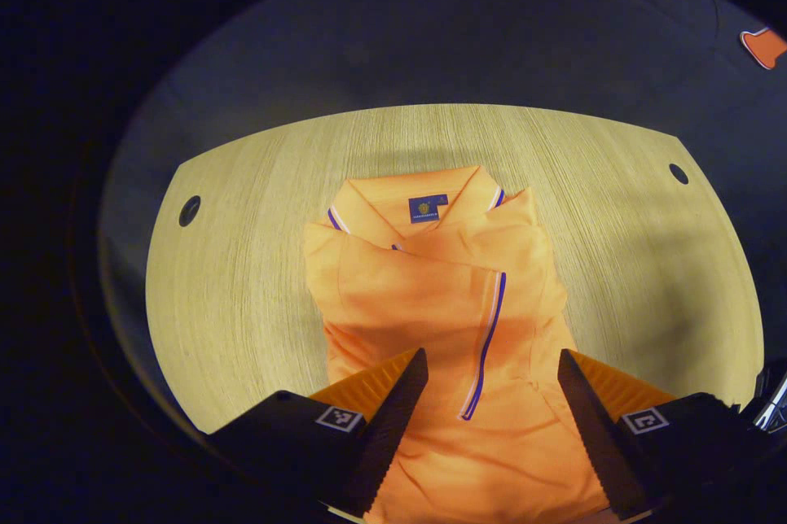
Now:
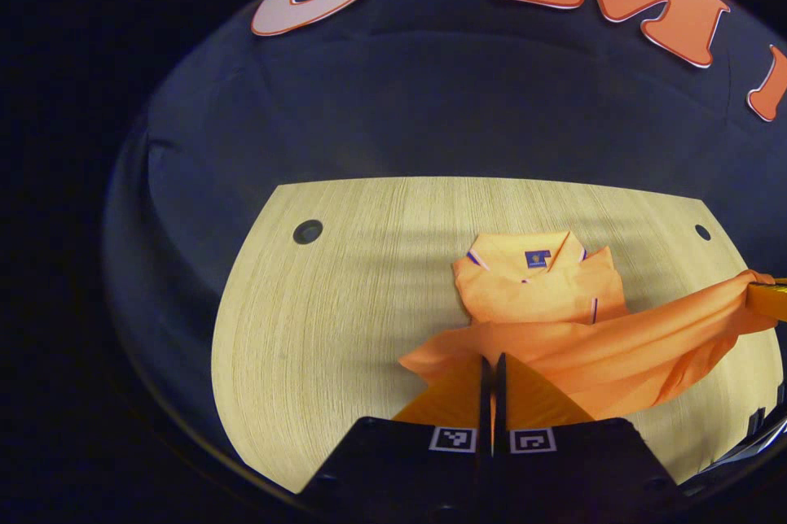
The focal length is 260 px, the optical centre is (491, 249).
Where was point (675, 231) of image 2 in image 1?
[643, 169]
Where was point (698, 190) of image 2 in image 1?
[674, 126]
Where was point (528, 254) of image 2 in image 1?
[413, 202]
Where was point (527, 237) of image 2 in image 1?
[416, 178]
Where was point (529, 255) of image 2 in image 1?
[414, 203]
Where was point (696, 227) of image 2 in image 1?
[671, 167]
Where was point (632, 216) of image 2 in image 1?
[583, 145]
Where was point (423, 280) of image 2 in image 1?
[277, 255]
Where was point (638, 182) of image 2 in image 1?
[592, 103]
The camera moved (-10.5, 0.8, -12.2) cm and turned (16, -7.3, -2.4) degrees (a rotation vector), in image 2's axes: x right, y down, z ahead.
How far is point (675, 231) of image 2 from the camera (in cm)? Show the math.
Same point in image 1: (643, 169)
Lens distortion: too large to triangulate
Depth ≈ 47.3 cm
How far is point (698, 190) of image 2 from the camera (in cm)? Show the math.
Same point in image 1: (674, 126)
Lens distortion: too large to triangulate
Depth ≈ 48.7 cm
